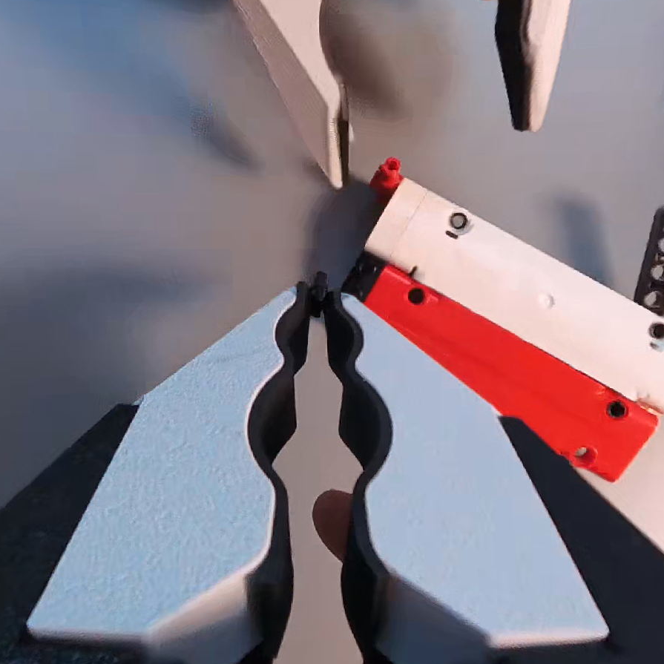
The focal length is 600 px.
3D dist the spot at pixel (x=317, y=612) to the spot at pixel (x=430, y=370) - 0.102 meters
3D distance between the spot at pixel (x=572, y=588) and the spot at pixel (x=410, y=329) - 0.108 meters
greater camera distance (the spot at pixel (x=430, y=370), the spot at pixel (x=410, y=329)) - the spot at pixel (x=410, y=329)
